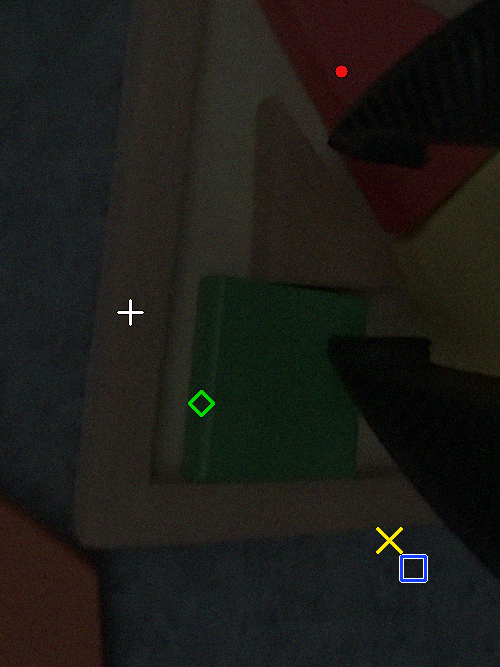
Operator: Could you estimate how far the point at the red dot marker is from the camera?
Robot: about 11.9 cm
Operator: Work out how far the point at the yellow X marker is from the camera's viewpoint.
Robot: about 14.3 cm
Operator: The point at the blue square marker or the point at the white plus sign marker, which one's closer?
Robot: the point at the white plus sign marker
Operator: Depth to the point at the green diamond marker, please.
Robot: about 10.9 cm
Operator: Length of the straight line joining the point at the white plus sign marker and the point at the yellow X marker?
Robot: about 8.2 cm
